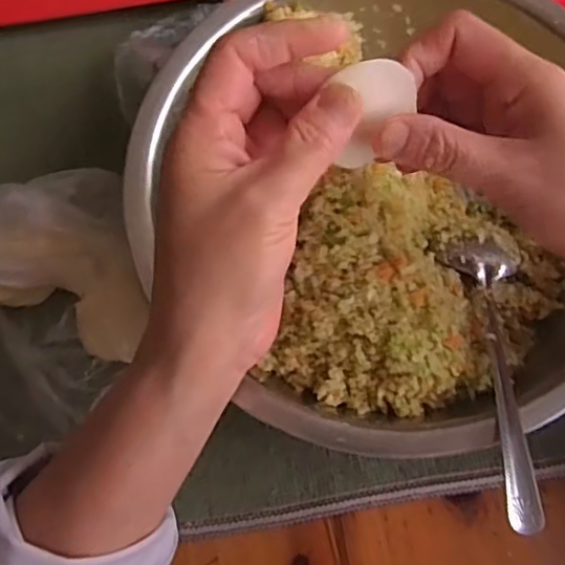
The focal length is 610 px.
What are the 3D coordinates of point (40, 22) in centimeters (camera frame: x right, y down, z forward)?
(-17.5, -19.1, 44.0)

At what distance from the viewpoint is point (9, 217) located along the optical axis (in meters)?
0.360

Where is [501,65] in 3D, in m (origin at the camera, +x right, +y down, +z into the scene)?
(0.085, -0.085, 0.229)

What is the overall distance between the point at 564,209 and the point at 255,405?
165 mm

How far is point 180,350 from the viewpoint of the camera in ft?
0.734

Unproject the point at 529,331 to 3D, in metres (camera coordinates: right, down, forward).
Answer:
(0.137, 0.026, 0.338)

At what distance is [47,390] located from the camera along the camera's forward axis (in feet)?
1.261

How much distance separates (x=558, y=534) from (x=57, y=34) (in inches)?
18.05

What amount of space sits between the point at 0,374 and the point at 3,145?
153 mm

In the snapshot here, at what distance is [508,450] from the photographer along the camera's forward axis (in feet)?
0.917

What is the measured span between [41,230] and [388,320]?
20.8 cm

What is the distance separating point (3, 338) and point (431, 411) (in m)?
0.258

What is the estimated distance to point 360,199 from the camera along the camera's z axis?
319 mm

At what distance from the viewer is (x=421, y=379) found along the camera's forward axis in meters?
0.304

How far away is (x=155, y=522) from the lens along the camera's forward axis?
0.959 ft

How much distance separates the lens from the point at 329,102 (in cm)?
22.9

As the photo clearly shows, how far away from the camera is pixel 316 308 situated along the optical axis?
1.026 ft

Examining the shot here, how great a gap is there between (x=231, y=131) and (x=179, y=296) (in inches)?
2.51
